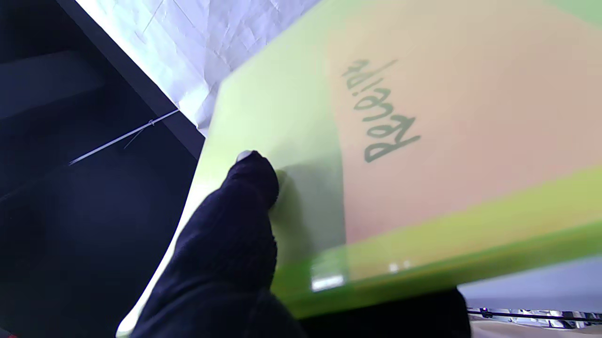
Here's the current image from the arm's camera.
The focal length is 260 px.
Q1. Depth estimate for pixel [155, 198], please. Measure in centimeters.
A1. 232.1 centimeters from the camera.

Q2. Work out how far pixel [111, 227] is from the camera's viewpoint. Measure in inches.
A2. About 77.3 inches.

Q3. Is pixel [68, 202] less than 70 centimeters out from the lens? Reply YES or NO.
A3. NO

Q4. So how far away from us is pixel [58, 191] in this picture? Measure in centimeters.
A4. Pixel [58, 191] sits about 175.3 centimeters away.

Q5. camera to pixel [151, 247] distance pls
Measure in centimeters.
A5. Estimated at 217.9 centimeters.

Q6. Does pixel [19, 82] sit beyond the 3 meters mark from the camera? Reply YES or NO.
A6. NO

